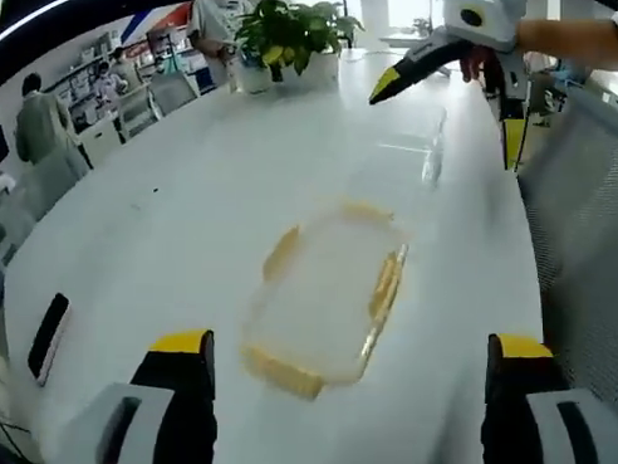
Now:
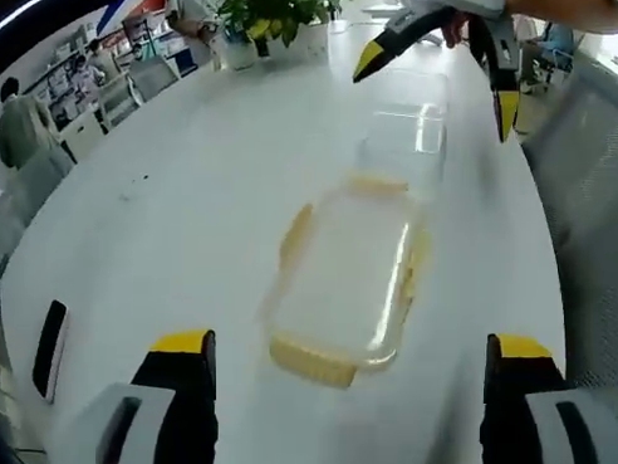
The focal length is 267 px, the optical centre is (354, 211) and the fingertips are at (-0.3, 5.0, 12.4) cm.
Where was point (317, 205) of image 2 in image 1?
[304, 228]
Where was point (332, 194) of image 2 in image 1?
[322, 218]
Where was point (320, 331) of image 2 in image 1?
[297, 345]
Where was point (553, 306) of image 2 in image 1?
[533, 335]
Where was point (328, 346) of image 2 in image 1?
[302, 359]
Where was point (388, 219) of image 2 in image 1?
[372, 245]
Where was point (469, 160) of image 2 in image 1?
[460, 190]
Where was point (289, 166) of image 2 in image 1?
[287, 190]
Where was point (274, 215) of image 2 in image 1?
[266, 235]
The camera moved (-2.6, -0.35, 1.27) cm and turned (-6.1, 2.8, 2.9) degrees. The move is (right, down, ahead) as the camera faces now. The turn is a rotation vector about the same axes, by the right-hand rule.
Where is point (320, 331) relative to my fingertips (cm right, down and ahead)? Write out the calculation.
Same point in image 1: (297, 345)
Lens distortion: too large to triangulate
Depth by eye ~ 18.6 cm
Right of the camera ~ -2.5 cm
Down from the camera ~ 9.0 cm
From the fingertips = (right, down, depth) - fingertips = (-2.5, 9.0, 18.6) - (-0.3, 5.0, 12.4) = (-2.2, 4.0, 6.2) cm
Between the fingers? no
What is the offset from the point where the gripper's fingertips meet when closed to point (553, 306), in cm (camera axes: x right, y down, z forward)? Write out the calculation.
Same point in image 1: (533, 335)
Lens distortion: too large to triangulate
Depth by eye ~ 17.5 cm
Right of the camera ~ 17.6 cm
Down from the camera ~ 8.3 cm
From the fingertips = (right, down, depth) - fingertips = (17.6, 8.3, 17.5) - (-0.3, 5.0, 12.4) = (17.9, 3.3, 5.1) cm
Between the fingers? no
